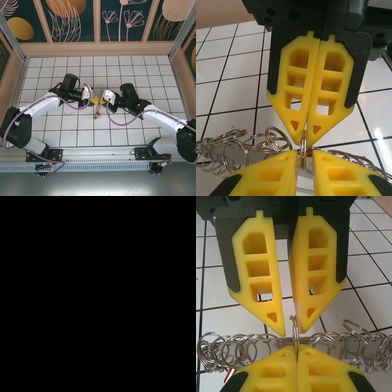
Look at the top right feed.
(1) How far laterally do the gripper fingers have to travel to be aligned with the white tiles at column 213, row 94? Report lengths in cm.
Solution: Maybe 20.7 cm left.
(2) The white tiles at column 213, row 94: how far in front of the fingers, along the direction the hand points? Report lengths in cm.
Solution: 26.4 cm along the approach axis.
